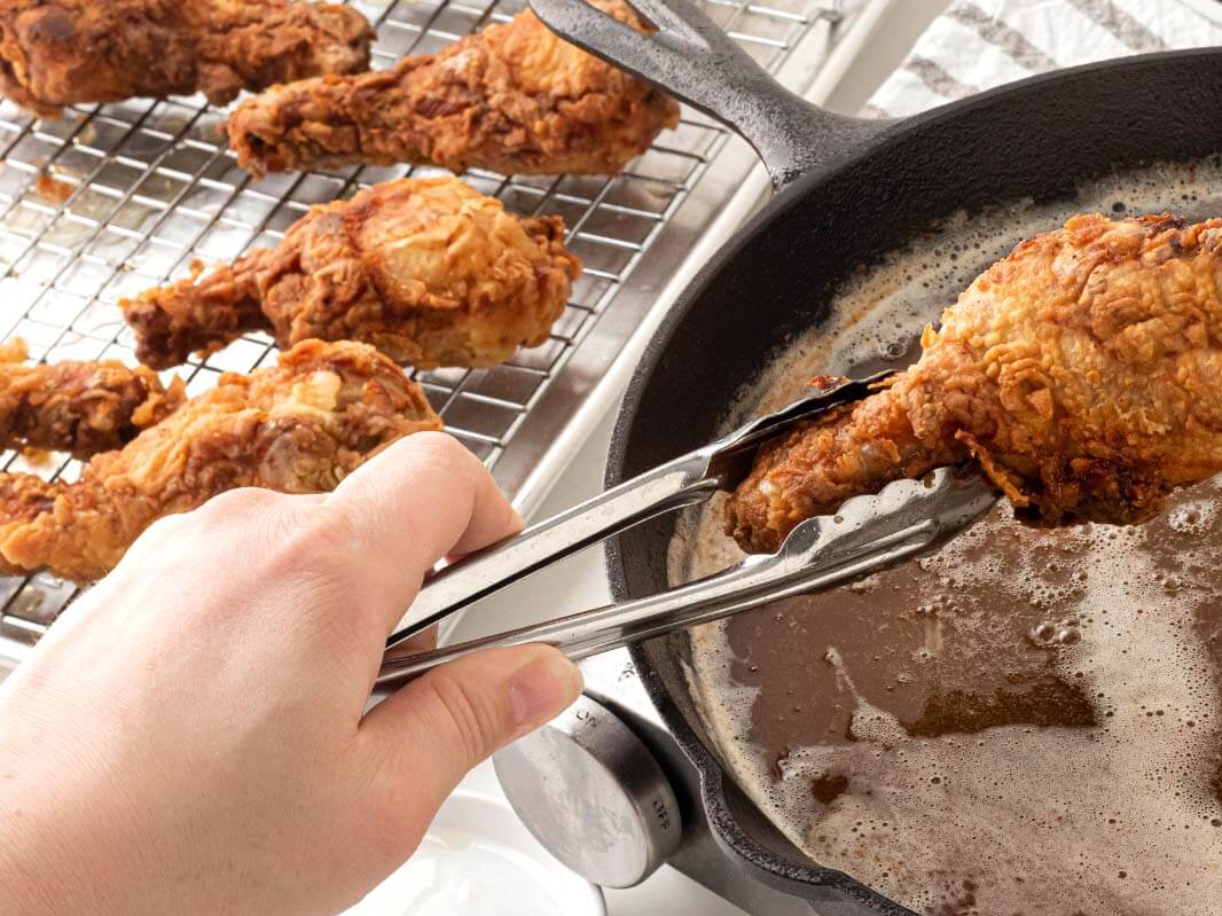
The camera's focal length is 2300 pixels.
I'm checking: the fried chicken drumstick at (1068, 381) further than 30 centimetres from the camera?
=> yes
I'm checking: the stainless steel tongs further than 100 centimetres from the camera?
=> no
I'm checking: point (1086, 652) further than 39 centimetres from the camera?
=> yes
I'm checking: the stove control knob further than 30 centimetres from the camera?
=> yes
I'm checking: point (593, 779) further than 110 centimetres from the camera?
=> no
